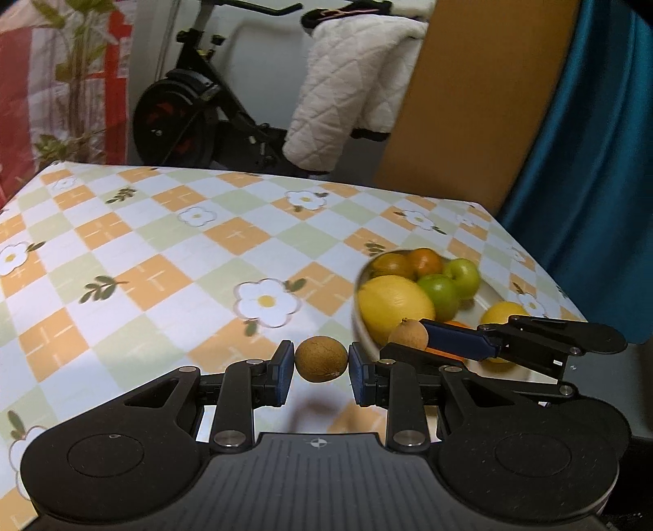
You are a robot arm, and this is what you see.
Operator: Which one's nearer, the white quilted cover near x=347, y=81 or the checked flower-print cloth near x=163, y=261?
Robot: Should be the checked flower-print cloth.
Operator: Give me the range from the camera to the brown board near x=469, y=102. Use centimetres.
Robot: Its depth is about 51.1 cm.
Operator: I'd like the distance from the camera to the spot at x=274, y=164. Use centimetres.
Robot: The camera is 101.1 cm from the spot at x=274, y=164.
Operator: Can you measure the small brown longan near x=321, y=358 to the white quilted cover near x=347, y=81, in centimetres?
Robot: approx 73.4 cm
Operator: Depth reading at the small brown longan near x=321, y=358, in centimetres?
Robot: About 14.6 cm.
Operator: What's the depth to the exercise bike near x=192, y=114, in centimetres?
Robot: Estimated at 95.2 cm.
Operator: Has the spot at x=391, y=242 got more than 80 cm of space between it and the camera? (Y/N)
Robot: N
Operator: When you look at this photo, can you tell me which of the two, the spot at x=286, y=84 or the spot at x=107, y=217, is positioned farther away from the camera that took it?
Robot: The spot at x=286, y=84, it's more distant.
